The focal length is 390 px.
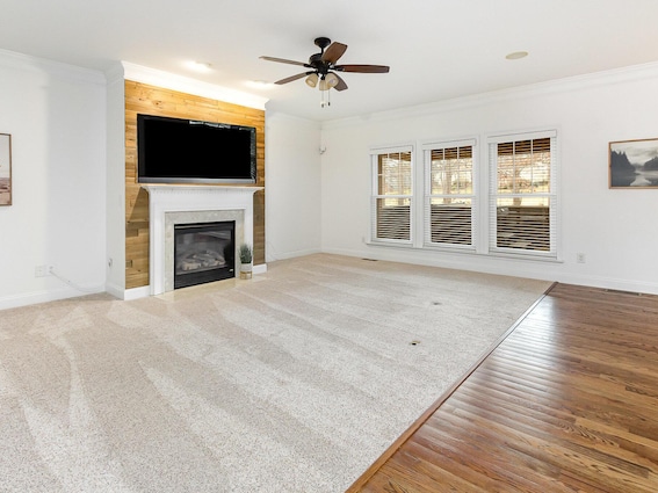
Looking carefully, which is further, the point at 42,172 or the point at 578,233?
the point at 578,233

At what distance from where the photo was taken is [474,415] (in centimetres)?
221

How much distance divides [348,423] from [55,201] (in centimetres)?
457

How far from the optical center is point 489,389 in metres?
2.52

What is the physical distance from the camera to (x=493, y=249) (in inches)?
244

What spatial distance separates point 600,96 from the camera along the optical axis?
5.12m

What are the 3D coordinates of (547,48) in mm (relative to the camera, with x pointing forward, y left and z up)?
(4231, -2390, 2175)

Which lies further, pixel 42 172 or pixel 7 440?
pixel 42 172

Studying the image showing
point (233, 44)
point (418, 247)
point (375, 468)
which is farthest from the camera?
point (418, 247)

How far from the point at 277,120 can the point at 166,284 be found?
3.87 m

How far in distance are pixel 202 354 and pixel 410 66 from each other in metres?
4.09

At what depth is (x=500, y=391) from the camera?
8.15 feet

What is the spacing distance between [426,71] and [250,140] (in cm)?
276

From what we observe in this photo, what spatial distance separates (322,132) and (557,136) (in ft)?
14.8

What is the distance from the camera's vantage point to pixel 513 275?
6.01 m

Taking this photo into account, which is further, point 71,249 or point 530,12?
point 71,249

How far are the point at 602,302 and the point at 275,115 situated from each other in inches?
234

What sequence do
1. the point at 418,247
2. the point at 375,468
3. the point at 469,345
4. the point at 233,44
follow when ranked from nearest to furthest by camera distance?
the point at 375,468
the point at 469,345
the point at 233,44
the point at 418,247

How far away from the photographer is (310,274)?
6184 millimetres

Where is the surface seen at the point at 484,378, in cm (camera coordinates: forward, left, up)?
(267, -107, -91)

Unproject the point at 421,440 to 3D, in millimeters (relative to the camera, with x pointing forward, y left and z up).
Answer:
(1996, -479, -1002)

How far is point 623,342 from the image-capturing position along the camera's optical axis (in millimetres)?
3300

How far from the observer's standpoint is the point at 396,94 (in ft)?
19.9
